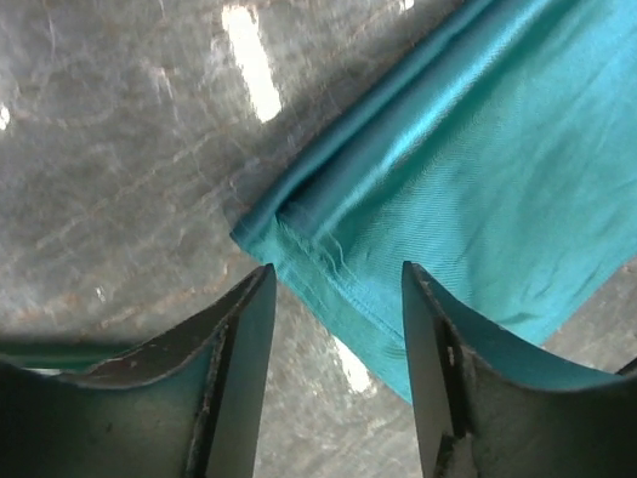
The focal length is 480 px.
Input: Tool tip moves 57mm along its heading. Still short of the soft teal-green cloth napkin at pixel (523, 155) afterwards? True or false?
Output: true
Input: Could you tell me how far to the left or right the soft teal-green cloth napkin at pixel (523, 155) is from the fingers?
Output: right by 93mm
